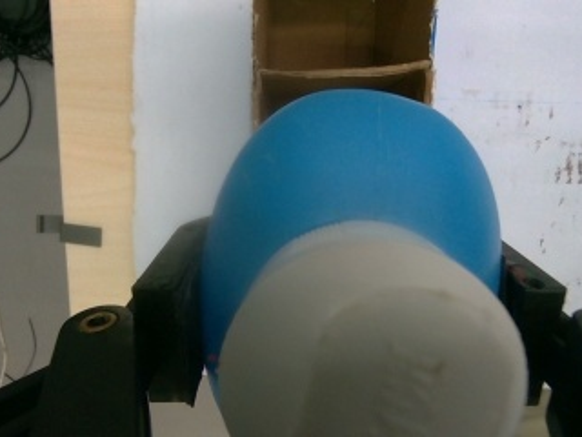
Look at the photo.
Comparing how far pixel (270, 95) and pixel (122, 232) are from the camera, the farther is pixel (122, 232).
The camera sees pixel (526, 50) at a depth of 38cm.
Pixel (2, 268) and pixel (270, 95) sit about 122cm from each other.
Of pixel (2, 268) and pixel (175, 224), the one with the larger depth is pixel (2, 268).
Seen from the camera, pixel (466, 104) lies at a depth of 39cm.
